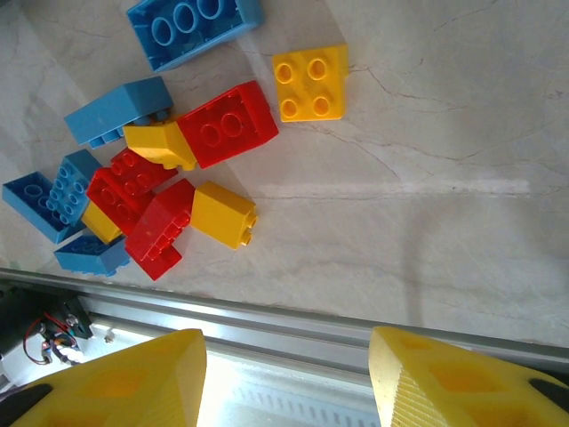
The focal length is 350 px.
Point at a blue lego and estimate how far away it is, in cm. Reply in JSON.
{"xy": [191, 27], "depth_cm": 17.2}
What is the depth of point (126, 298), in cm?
35.8
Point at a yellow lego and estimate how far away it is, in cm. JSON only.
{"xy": [309, 82], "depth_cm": 16.1}
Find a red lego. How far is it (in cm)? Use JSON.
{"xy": [227, 124], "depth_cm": 18.8}
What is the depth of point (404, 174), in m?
0.18
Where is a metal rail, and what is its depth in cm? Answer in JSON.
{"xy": [311, 320], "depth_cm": 26.2}
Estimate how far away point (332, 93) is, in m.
0.16
